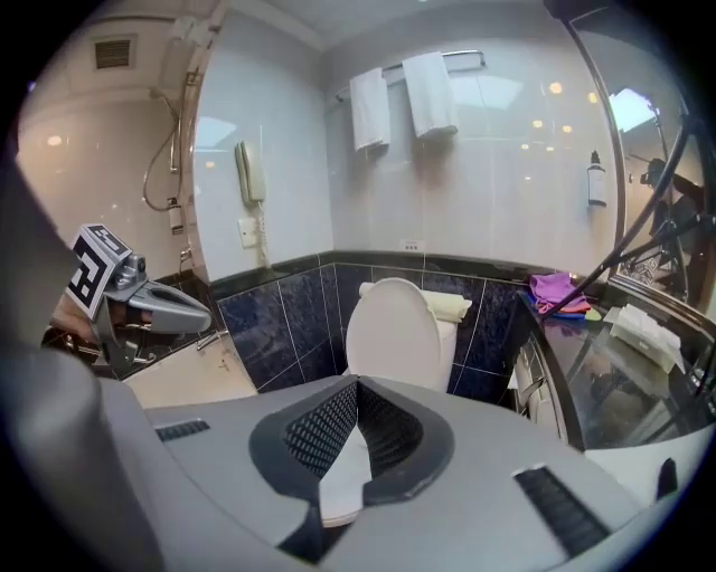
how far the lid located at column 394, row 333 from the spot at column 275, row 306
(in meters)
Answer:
0.463 meters
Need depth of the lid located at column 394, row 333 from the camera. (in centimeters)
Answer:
54.2 centimeters
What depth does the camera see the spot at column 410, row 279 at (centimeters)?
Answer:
67.8 centimeters
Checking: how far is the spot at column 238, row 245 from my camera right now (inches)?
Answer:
18.7 inches
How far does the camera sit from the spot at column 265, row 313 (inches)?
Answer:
23.5 inches
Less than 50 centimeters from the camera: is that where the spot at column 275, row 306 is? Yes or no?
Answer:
No
